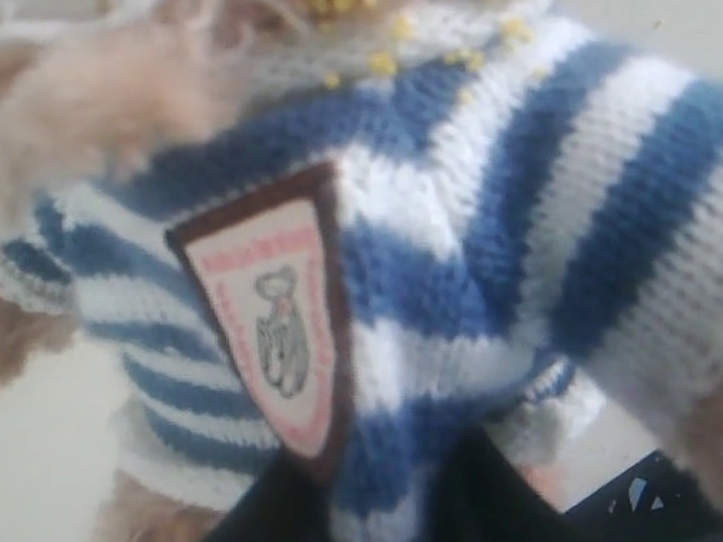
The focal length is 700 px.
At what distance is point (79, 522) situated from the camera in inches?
11.75

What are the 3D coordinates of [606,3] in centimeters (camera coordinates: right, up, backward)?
(8.0, 8.7, -22.9)

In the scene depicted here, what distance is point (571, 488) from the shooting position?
29.6cm

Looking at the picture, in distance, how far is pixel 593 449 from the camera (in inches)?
11.40

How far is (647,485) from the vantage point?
29.8 cm

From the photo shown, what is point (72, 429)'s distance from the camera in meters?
0.281

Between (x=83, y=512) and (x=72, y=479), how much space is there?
16 mm

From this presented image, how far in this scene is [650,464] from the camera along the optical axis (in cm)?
29.5

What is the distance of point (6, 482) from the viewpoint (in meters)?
0.292

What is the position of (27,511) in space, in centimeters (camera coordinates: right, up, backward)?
(-13.7, -9.9, -29.7)

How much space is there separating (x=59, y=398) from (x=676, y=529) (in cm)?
26.1

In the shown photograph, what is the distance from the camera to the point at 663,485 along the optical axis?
0.981 feet

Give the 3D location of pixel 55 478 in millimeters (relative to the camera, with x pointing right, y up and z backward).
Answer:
(-124, -84, -291)

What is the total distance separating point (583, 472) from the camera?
0.294m
